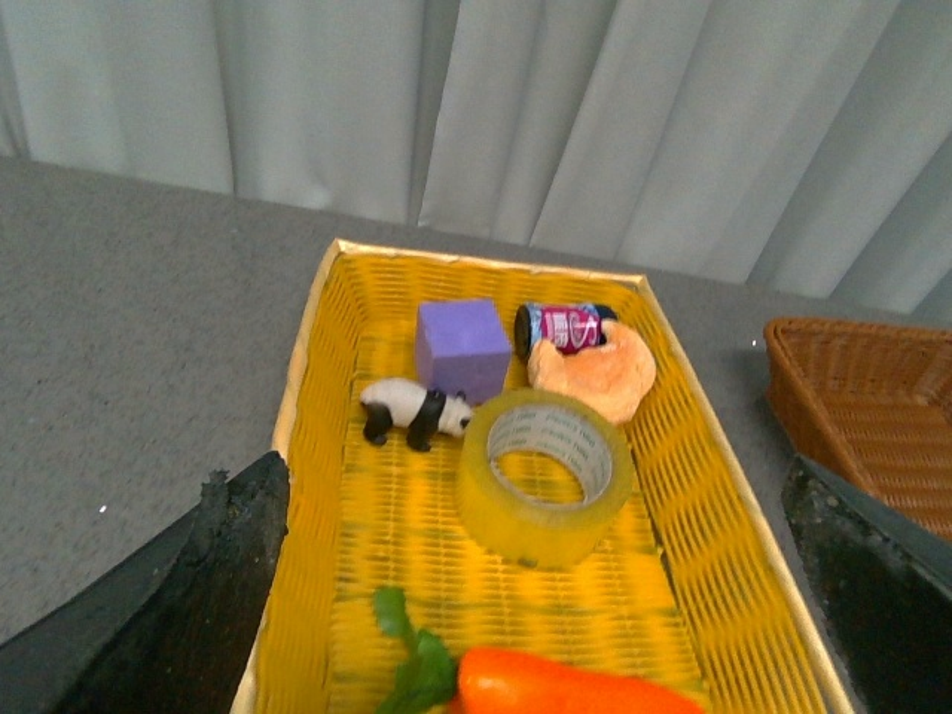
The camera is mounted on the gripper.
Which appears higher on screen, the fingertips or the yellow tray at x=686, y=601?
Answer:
the fingertips
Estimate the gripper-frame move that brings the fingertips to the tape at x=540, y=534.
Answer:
2.8 cm right / 18.8 cm down / 16.8 cm forward
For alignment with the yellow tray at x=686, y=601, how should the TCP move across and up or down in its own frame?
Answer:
12.2 cm right / 24.4 cm down
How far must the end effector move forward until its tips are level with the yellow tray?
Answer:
16.6 cm
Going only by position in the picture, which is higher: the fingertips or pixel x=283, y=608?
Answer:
the fingertips
